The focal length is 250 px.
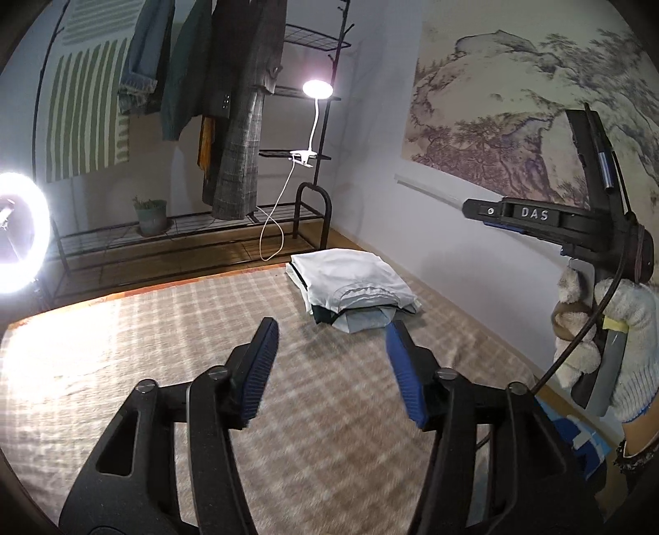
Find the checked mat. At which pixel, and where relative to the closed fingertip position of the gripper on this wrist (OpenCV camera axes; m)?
[165, 338], offset (-0.295, 0.103, 0.241)

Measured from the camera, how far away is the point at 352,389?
36.0 cm

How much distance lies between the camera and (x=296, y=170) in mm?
1557

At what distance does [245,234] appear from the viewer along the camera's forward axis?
1.454 metres

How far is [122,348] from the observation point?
0.318 m

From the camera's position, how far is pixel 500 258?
0.878 metres

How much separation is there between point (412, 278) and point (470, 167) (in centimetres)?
64.5

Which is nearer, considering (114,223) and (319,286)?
(319,286)

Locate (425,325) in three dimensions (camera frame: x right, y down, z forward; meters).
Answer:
(0.217, 0.145, 0.532)

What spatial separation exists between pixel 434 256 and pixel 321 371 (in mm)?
959

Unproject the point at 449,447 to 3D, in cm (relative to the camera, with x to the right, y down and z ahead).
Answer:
(3.1, 4.9, 4.7)

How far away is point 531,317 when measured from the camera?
77.7cm

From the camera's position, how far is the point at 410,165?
3.793 ft

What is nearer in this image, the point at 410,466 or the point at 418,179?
the point at 410,466

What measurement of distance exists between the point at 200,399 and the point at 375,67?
1665 mm

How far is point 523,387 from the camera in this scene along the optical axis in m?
0.064

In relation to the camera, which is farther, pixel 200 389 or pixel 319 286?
pixel 319 286

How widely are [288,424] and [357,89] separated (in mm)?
1699
